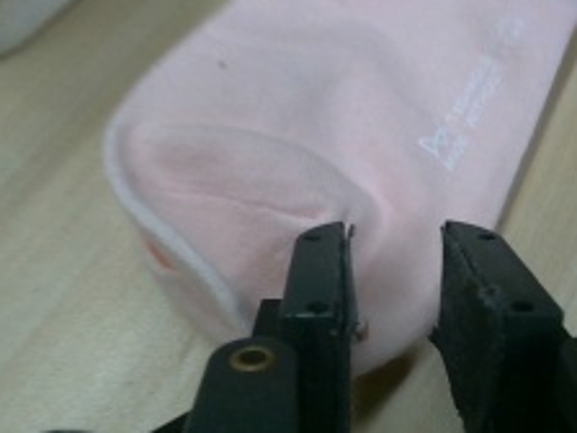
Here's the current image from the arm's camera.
What's the z-distance of pixel 145,117 from the camera? 11.3 cm
What depth would a depth sensor at the camera report for the pink sock at 372,114? 12.0 cm
